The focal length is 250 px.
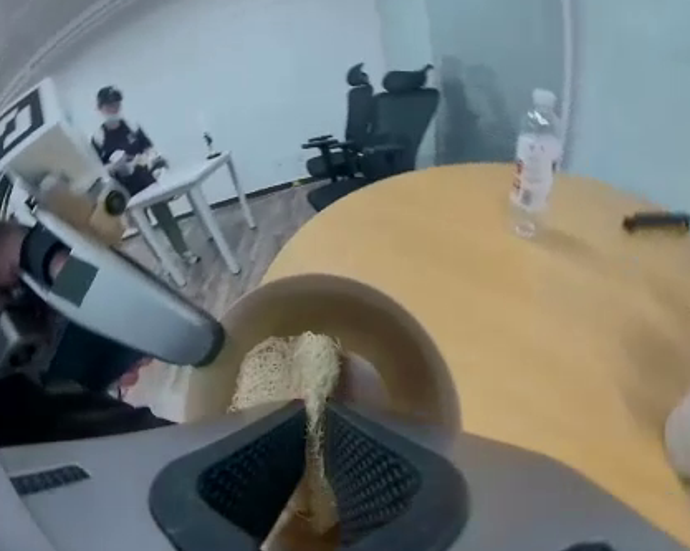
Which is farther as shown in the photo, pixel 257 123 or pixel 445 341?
pixel 257 123

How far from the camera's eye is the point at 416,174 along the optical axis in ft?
2.275

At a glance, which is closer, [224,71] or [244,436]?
[244,436]

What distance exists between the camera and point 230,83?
2.197 metres

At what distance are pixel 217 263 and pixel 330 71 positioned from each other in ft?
7.704

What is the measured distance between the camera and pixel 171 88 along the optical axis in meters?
2.067

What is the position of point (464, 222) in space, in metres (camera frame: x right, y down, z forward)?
(0.224, -0.099, 0.445)

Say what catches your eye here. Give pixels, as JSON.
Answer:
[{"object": "water bottle", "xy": [535, 167]}, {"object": "bowl", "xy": [417, 343]}]

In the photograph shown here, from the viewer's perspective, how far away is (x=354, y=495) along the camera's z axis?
7.6cm

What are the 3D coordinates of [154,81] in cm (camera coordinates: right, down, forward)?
(-214.4, -228.8, 197.1)

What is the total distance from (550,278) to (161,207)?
89.22 inches

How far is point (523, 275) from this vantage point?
0.312 m

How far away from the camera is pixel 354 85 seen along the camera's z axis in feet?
6.402

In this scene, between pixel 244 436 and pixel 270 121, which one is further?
pixel 270 121

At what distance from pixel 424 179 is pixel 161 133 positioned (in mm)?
3305

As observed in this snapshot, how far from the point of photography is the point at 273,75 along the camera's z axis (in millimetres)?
2226

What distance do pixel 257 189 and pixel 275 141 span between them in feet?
2.131

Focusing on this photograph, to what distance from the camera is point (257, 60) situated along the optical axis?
2.102m
